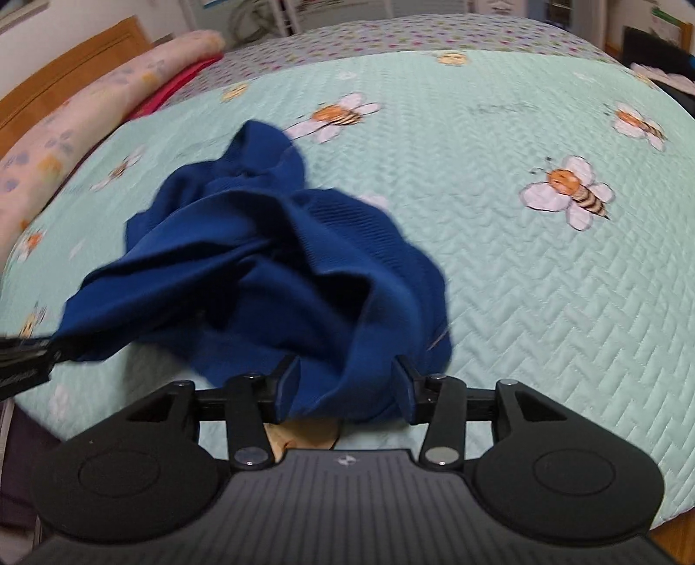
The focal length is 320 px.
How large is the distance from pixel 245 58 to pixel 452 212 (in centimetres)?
130.5

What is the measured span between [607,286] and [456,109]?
1.233 ft

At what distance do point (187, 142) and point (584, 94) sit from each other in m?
0.873

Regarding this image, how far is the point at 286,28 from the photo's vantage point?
181.2cm

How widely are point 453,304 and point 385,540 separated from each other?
0.777ft

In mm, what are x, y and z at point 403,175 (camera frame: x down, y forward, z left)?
(-132, 371, -67)

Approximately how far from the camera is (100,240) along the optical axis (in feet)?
1.516

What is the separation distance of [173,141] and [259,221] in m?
0.590

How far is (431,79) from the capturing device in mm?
553

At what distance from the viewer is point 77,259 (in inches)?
17.73

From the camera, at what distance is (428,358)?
0.204 m

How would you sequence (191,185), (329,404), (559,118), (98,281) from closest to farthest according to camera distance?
(329,404) < (98,281) < (191,185) < (559,118)

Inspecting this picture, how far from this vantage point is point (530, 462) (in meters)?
0.049

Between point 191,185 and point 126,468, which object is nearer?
point 126,468

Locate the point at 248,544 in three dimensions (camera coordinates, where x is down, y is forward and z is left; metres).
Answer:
(0.039, 0.035, 0.015)

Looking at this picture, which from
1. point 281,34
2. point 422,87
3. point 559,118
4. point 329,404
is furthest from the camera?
point 281,34

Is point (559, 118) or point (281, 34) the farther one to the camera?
point (281, 34)

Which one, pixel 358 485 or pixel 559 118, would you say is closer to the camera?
pixel 358 485

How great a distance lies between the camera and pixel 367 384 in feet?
0.576

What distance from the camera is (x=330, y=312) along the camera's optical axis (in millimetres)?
224

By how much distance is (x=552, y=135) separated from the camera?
37.6 centimetres

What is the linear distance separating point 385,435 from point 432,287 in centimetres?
11.0

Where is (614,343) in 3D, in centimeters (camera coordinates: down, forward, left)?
(4.9, 19.8, -22.2)
